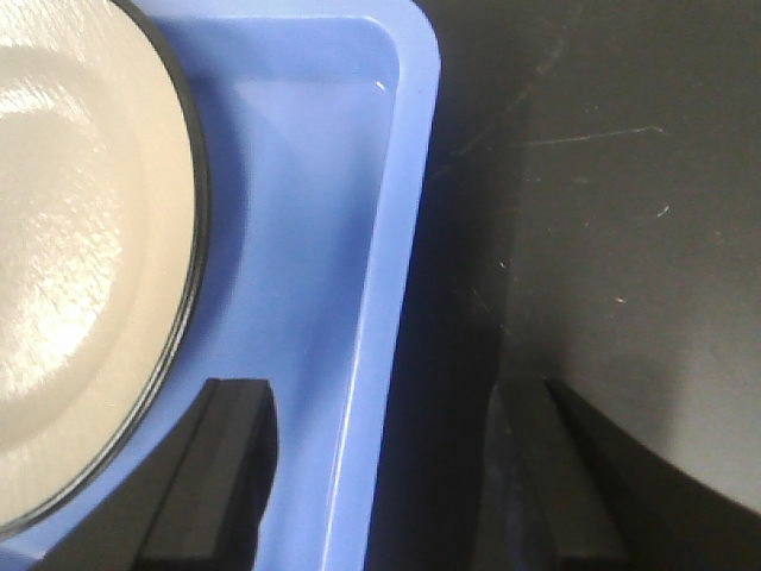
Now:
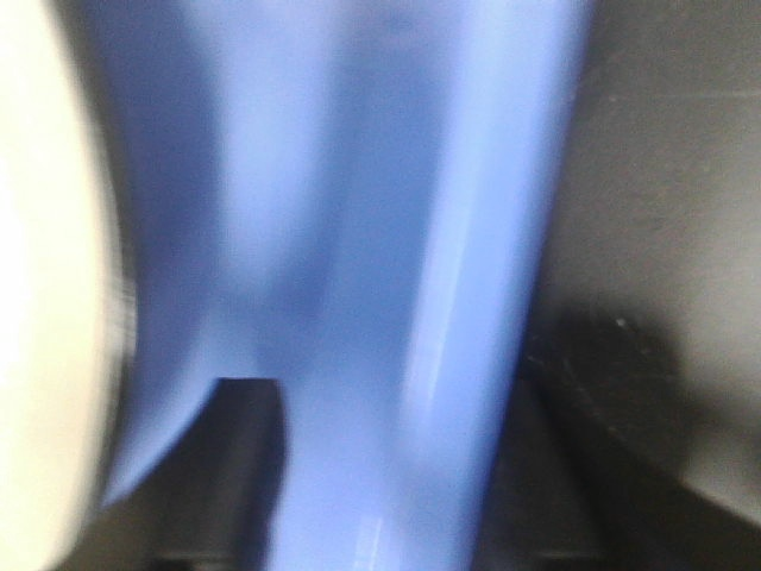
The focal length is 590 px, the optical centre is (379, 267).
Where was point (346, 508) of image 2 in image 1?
[339, 392]
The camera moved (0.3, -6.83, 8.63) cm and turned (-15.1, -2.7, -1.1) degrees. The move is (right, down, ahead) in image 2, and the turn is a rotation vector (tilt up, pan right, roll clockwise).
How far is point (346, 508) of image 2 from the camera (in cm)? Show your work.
Match in image 1: (339, 392)
Lens distortion: small
Without the rotation = (339, 392) rotated by (15.1, 2.7, 1.1) degrees = (367, 234)
Shift in y = 234 - 508 = -274 px
Pixels from centre = 234 - 267 = -33 px
Depth = (focal length * move down - pixels from centre * move ahead) / shift = (590 * (-6.83) - (-33) * 8.63) / (-274) = (-4029.7 - (-284.79)) / (-274) = -3744.91 / (-274) = 13.7 cm
